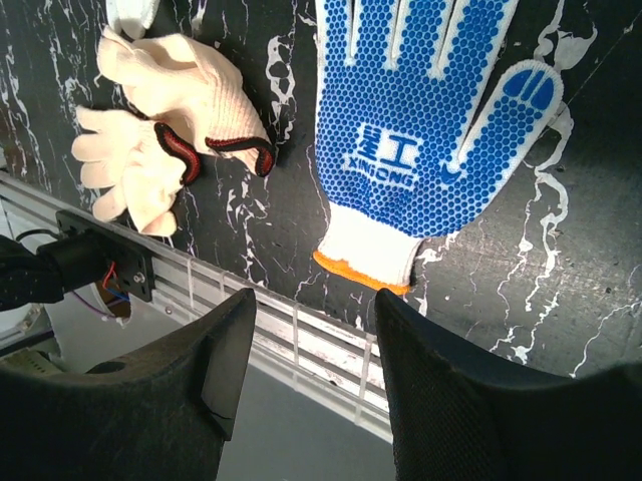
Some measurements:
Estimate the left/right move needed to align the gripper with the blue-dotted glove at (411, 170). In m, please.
right: 0.056 m

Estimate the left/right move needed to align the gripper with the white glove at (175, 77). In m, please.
left: 0.107 m

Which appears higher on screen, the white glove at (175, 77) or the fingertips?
the white glove at (175, 77)

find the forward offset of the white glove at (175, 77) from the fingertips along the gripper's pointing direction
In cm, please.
~20.1 cm

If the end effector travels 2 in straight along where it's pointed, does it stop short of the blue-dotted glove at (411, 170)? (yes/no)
yes

